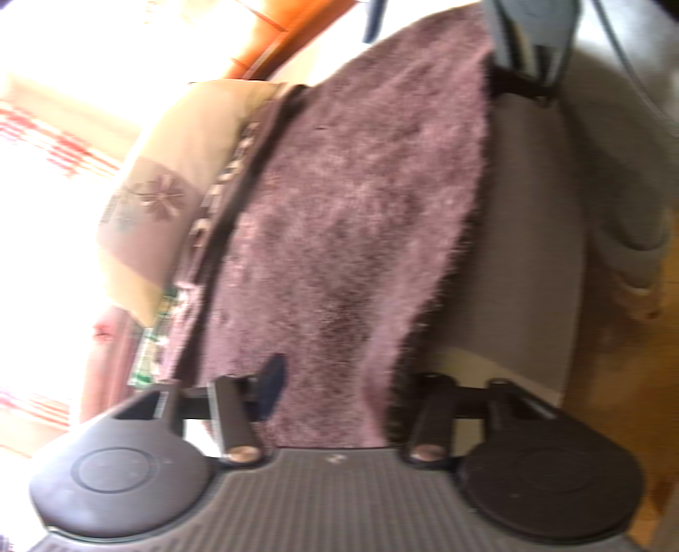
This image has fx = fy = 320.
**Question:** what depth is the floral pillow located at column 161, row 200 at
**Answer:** 0.599 m

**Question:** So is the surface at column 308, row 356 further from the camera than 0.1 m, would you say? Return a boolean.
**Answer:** True

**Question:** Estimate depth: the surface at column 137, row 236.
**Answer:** 0.590 m

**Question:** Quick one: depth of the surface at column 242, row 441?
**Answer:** 0.066 m

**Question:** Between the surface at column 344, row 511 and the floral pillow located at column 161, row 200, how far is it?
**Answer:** 0.710 m

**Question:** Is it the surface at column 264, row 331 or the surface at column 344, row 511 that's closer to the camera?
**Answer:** The surface at column 344, row 511

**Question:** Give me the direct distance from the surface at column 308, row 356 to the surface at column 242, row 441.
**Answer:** 0.120 m

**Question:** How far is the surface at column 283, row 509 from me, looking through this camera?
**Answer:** 0.043 m

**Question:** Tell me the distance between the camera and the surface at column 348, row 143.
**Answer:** 0.246 m

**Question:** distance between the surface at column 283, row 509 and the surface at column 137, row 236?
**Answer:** 0.708 m

